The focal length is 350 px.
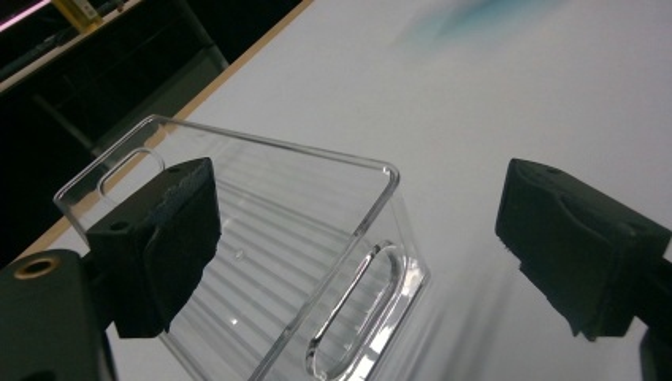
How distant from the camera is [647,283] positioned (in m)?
0.064

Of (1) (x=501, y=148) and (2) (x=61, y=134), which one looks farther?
(2) (x=61, y=134)

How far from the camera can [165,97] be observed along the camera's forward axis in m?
1.636

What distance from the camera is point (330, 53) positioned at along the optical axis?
16.57 inches

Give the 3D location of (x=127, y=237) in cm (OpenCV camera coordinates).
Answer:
(-3.9, 0.9, 6.4)

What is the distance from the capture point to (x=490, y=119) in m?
0.239

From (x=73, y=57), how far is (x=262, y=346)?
1070mm

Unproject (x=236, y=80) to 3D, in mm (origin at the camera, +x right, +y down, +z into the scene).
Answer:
(-139, -155, 483)

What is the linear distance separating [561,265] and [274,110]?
1.107 ft

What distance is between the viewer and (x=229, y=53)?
222.0 cm

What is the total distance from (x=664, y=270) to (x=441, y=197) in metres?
0.148

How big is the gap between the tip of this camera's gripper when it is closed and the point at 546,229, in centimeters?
5.4

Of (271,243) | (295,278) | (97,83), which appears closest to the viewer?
(295,278)

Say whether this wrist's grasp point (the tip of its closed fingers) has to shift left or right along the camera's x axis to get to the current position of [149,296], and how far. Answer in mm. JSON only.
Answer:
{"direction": "left", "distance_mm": 42}

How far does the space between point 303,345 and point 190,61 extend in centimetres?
190.3

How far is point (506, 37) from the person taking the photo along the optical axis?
0.299 m

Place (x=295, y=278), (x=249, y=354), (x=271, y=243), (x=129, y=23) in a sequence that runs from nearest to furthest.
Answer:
(x=249, y=354) < (x=295, y=278) < (x=271, y=243) < (x=129, y=23)

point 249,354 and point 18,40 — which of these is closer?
point 249,354

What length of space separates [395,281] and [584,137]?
147 millimetres

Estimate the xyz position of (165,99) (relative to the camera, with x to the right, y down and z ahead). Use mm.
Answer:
(-814, -438, 1637)

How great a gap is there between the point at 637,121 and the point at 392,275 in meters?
0.170

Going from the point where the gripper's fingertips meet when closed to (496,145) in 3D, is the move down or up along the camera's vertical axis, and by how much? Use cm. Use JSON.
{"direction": "up", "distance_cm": 2.5}

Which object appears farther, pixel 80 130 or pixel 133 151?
pixel 80 130

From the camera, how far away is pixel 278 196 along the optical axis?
10.74 inches

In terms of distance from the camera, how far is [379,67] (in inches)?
13.76

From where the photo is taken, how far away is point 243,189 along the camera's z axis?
0.297 metres

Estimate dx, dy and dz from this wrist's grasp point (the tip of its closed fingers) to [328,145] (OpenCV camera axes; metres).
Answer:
(-0.011, -0.034, 0.185)
